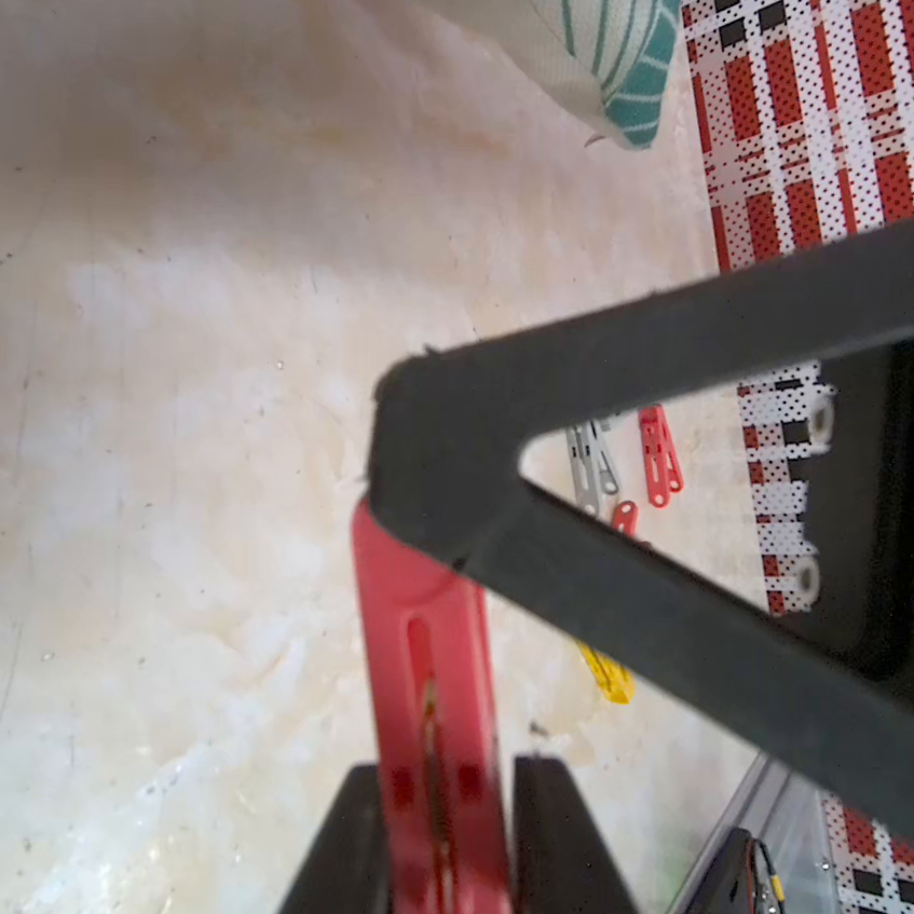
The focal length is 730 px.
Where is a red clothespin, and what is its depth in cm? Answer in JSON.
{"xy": [428, 643], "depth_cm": 8.0}
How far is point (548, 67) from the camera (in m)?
0.239
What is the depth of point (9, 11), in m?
0.174
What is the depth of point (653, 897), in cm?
37.7
